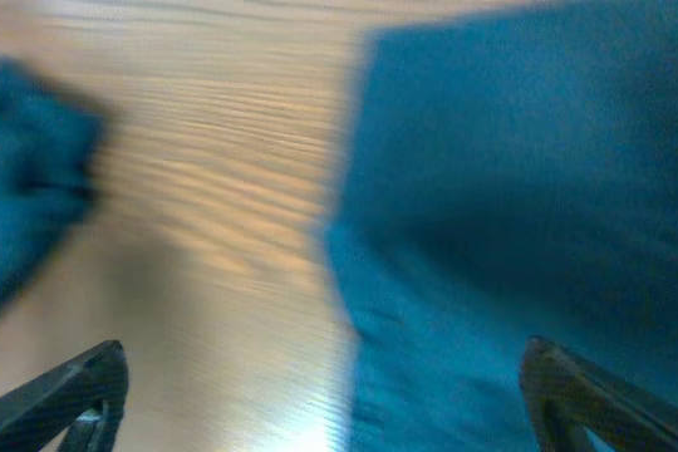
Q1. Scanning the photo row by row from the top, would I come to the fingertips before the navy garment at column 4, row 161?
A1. no

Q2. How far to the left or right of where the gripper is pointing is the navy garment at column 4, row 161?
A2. left 24.5 cm

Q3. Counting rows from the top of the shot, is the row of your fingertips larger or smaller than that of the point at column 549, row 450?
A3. smaller

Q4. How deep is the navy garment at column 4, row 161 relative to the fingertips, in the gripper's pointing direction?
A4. approx. 23.0 cm

